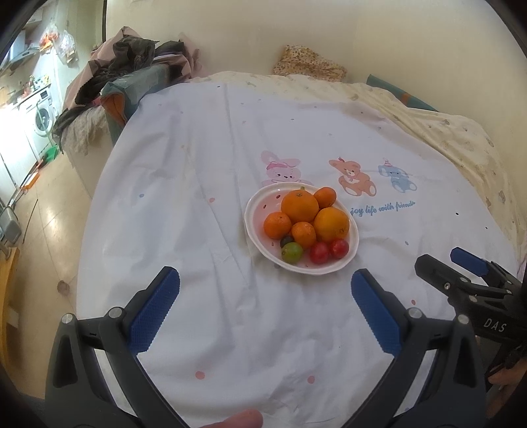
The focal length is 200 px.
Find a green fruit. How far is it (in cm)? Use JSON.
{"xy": [291, 252], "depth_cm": 28.7}
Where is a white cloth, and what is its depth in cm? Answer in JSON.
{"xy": [262, 330], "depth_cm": 21.7}
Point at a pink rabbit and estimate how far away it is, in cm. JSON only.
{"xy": [280, 170], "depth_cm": 44.2}
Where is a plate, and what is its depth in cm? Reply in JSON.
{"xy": [266, 201], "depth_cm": 36.9}
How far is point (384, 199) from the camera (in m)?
0.418
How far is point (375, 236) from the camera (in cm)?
34.3
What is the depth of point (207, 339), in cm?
19.2
